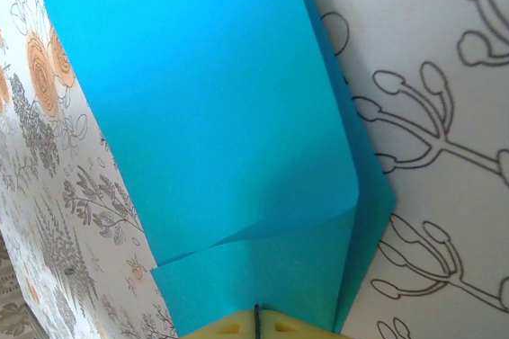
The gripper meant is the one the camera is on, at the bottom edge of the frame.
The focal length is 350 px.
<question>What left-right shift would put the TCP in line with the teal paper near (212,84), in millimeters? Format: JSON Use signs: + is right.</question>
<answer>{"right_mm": -10}</answer>
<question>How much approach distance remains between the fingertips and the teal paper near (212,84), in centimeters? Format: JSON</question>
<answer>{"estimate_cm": 1.1}</answer>
